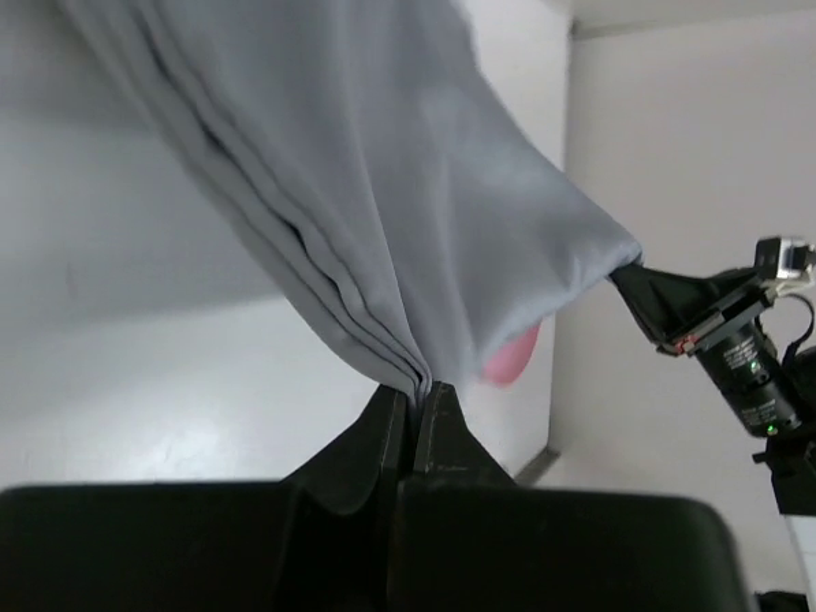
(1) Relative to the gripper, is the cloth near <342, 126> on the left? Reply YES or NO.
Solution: YES
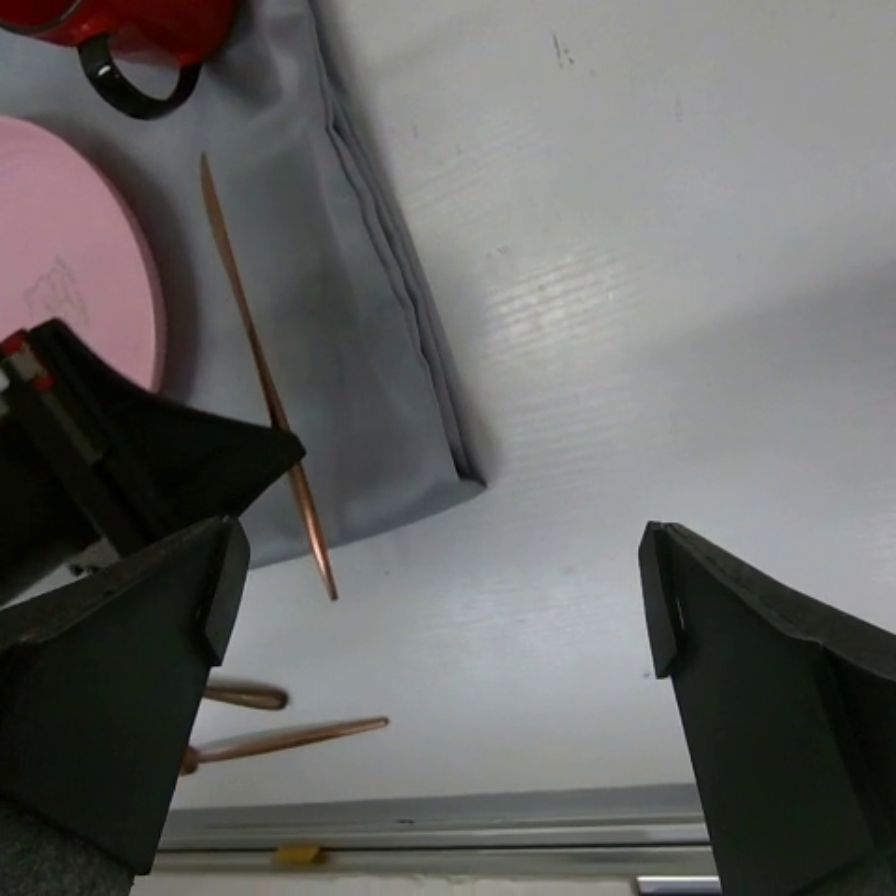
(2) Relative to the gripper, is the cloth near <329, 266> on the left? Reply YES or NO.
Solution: YES
